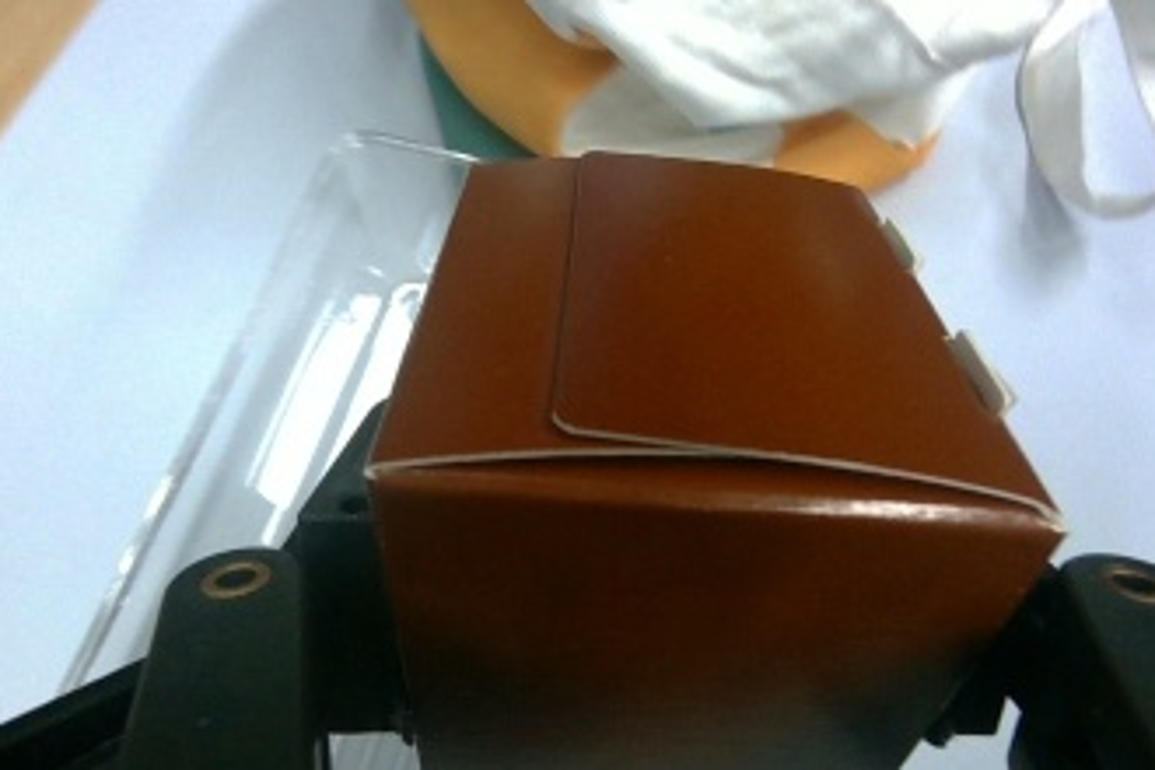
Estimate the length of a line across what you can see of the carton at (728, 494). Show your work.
True size ≈ 5.5 cm
Endpoints: (376, 499), (1044, 490)
Size in the image = sqrt((1044 - 376)^2 + (499 - 490)^2) = 668 px
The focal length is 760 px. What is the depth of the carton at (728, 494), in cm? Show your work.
Depth = focal length * true size / size in the image = 760 * 5.5 / 668 = 6.3 cm
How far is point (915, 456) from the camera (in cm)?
6.4
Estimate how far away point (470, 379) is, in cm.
6.8
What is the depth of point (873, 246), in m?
0.091
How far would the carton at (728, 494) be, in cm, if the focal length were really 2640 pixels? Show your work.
Depth = focal length * true size / size in the image = 2640 * 5.5 / 668 = 21.7 cm
